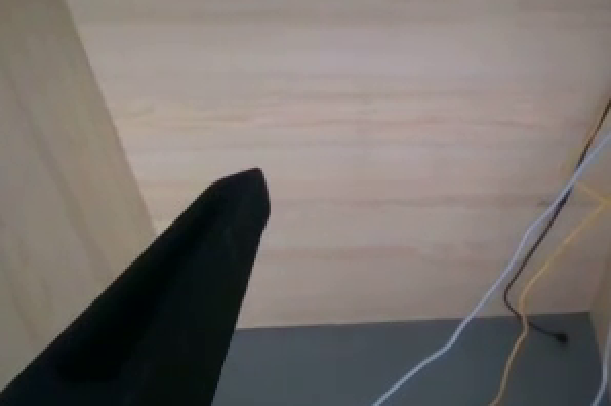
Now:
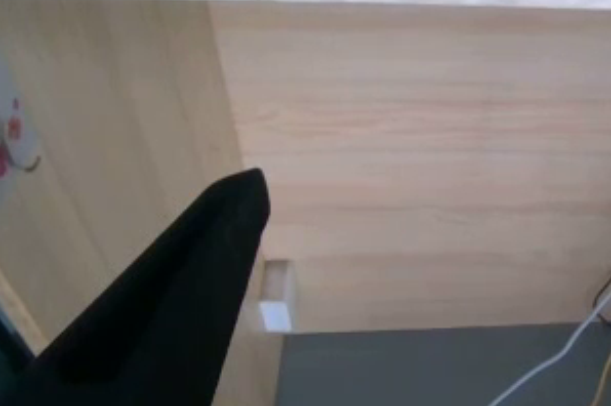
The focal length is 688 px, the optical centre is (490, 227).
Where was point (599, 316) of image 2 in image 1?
[511, 310]
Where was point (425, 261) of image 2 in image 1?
[326, 255]
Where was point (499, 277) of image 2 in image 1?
[404, 271]
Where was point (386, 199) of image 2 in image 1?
[276, 193]
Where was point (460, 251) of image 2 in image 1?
[360, 244]
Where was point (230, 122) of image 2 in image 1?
[103, 116]
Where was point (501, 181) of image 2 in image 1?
[389, 173]
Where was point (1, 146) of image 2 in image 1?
out of view
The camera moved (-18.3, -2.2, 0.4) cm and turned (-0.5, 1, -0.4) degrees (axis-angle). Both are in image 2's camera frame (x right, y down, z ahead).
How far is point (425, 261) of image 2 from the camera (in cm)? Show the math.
Match in image 1: (326, 255)
Lens distortion: small
Corrected for the turn = (326, 255) rotated by (0.5, -1, 0.4) degrees = (313, 248)
Parallax in x = 313 - 425 = -112 px
Pixels from centre = 313 - 490 = -177 px
Depth = (focal length * move right - pixels from centre * move ahead) / parallax = (688 * (-18.3) - (-177) * 0.4) / (-112) = (-12590.4 - (-70.8)) / (-112) = -12519.6 / (-112) = 111.8 cm
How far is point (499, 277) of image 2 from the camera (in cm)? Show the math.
Match in image 1: (404, 271)
Lens distortion: small
Corrected for the turn = (404, 271) rotated by (0.5, -1, 0.4) degrees = (392, 264)
Parallax in x = 392 - 499 = -107 px
Pixels from centre = 392 - 490 = -98 px
Depth = (focal length * move right - pixels from centre * move ahead) / parallax = (688 * (-18.3) - (-98) * 0.4) / (-107) = (-12590.4 - (-39.2)) / (-107) = -12551.2 / (-107) = 117.3 cm
